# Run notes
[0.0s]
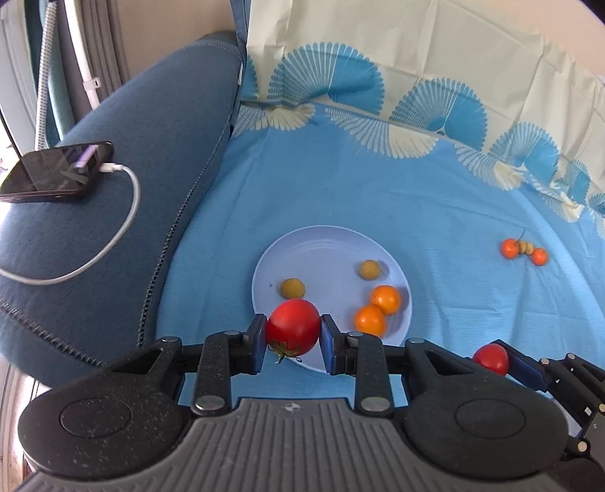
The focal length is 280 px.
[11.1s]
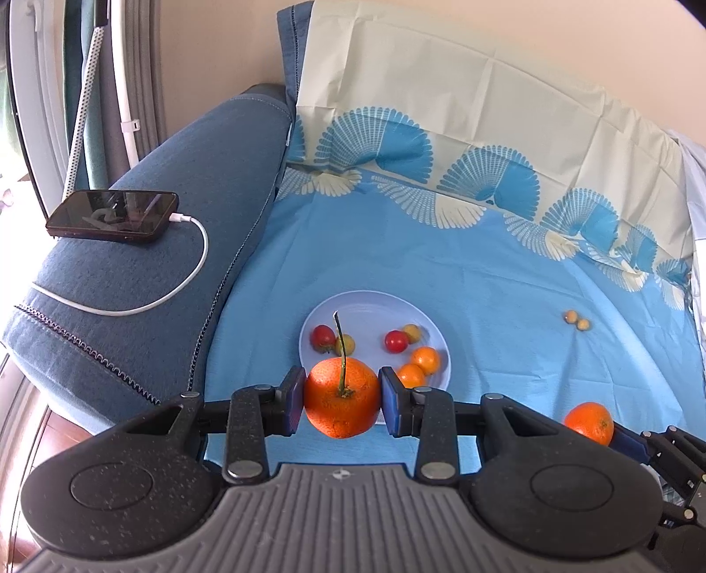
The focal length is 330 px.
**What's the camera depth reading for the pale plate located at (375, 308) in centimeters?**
44.7 cm

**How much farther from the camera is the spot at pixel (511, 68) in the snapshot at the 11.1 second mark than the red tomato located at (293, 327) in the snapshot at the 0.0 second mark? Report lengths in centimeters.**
37.5 cm

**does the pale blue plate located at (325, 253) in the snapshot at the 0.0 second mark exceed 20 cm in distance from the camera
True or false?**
true

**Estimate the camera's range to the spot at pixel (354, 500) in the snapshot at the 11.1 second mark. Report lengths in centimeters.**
5.2 cm

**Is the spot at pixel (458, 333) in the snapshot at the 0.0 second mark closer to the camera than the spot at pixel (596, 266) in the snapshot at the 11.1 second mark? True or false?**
true

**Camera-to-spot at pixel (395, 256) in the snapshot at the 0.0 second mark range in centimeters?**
38.1 cm

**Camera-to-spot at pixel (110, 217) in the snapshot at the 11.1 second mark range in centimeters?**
26.1 cm

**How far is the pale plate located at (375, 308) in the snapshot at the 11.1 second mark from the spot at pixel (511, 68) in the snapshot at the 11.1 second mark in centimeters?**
58.3 cm

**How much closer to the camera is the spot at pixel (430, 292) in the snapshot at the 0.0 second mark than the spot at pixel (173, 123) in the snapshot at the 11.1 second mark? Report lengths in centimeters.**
45.3 cm

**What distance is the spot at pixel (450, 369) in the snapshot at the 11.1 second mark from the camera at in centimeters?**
41.1 cm

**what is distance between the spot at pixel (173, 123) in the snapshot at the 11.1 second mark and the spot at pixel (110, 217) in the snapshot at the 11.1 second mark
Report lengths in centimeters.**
75.9 cm

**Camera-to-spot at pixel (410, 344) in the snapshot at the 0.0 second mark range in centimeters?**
9.0 cm

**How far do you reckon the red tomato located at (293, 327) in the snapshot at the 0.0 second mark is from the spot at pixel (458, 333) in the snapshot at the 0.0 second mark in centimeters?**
30.1 cm

